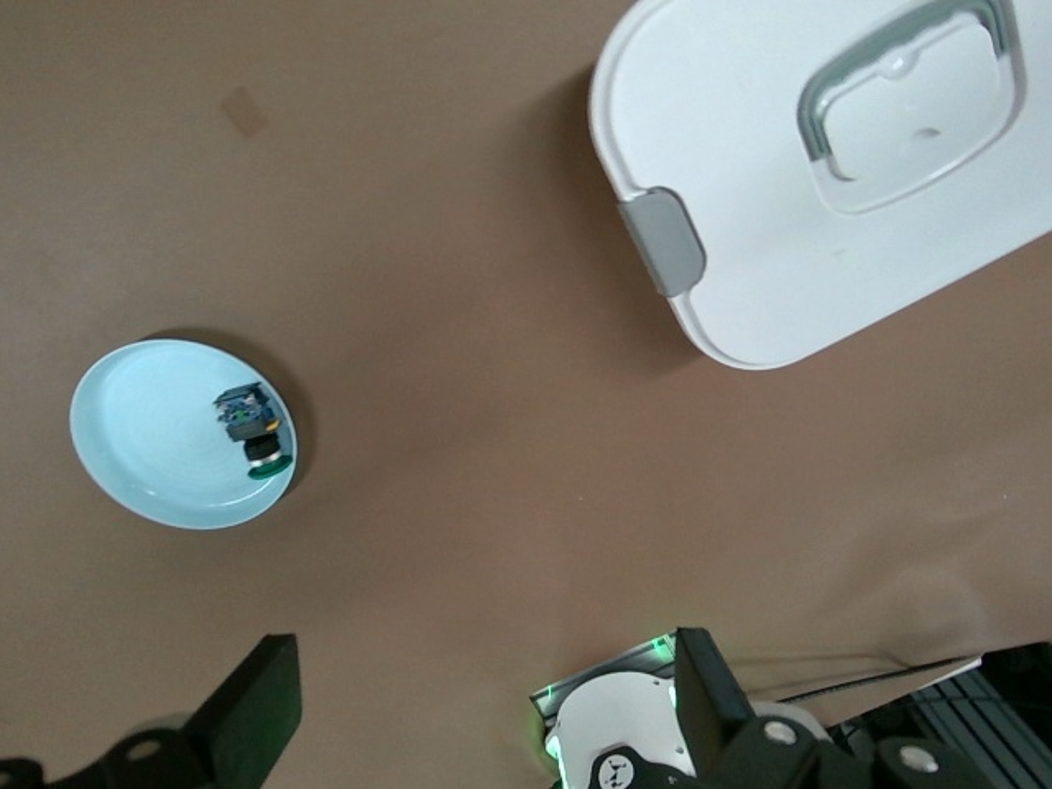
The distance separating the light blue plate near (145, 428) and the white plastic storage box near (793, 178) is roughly 0.550 m.
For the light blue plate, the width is 0.184 m.
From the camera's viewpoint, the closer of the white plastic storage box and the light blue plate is the white plastic storage box.
